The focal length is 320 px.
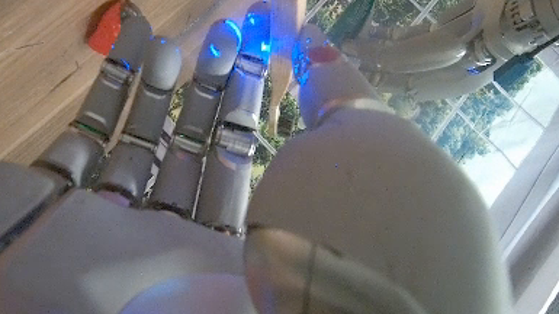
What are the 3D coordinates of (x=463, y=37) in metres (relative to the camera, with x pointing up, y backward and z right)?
(0.100, -0.321, 0.159)

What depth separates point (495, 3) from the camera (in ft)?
1.00

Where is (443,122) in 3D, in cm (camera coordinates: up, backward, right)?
(7.9, -85.5, 37.5)

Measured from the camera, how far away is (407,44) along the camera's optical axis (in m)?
0.34

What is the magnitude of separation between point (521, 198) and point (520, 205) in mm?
17

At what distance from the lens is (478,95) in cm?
89.4

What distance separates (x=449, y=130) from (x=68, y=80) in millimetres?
831

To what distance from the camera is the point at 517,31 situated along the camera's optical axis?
0.946 ft

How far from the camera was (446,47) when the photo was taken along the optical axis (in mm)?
319

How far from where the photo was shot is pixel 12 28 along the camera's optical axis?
0.16m

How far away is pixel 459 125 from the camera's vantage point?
86.7 cm

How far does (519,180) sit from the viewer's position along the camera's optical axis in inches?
35.41

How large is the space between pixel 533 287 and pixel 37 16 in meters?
1.04

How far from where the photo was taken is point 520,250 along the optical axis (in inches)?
34.58

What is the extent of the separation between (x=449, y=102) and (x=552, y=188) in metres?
0.31

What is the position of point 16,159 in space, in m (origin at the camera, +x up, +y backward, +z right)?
(-0.003, -0.295, -0.274)
